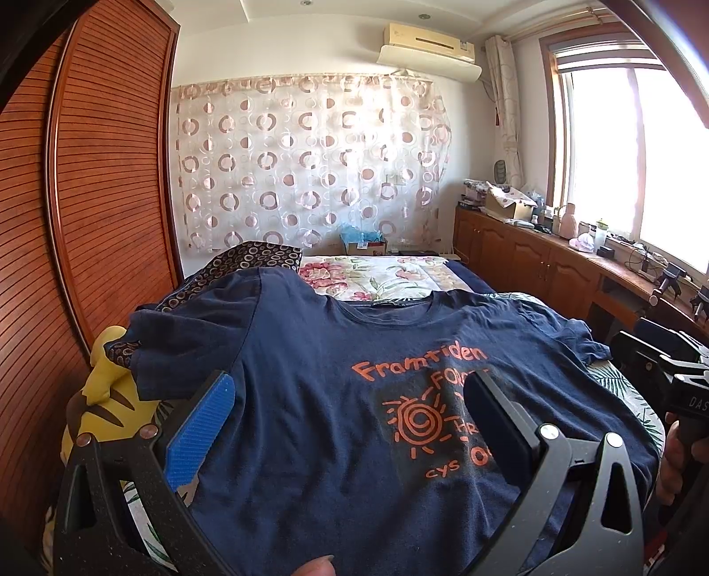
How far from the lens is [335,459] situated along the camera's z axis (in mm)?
217

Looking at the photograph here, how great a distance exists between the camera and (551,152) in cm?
131.7

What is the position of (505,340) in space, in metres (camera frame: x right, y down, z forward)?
(0.246, 0.067, 0.374)

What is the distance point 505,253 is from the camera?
5.254ft

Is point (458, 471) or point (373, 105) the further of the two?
point (373, 105)

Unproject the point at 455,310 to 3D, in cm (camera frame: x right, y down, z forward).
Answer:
(18.5, 2.2, 44.6)

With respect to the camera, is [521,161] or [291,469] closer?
[291,469]

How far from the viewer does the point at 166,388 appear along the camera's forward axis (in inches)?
8.26

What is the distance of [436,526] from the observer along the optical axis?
0.498ft

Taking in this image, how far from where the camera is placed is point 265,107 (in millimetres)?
1607

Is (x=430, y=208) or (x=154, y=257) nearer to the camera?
(x=154, y=257)

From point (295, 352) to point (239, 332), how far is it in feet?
0.237

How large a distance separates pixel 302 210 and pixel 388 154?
796 mm

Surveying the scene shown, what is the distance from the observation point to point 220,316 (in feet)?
0.925

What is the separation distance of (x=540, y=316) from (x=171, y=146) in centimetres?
241.6

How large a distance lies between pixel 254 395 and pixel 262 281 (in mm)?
153

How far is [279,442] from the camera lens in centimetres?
22.8

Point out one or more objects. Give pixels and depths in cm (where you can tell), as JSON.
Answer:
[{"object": "navy T-shirt", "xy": [319, 399], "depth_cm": 27.5}, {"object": "wooden wardrobe", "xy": [89, 222]}, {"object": "patterned pillow", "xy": [253, 262]}, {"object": "yellow striped plush toy", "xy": [107, 399]}]
